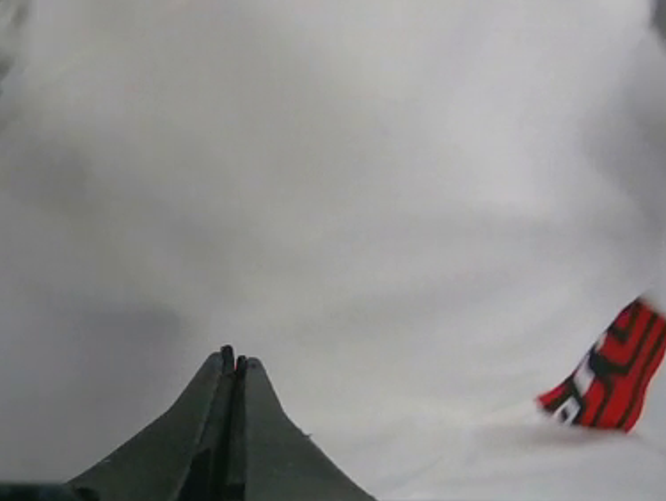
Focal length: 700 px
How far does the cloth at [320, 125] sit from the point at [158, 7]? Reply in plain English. Close to 2.4 in.
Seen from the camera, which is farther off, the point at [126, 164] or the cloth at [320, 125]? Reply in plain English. Looks like the cloth at [320, 125].
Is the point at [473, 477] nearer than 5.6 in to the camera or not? no
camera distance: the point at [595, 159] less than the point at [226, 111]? no
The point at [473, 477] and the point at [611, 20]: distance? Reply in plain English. About 7.8 in apart.
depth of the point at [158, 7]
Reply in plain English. It's about 7.0 in away.
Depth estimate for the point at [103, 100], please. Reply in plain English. 6.9 in, roughly.
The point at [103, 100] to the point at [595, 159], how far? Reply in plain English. Roughly 8.4 in.
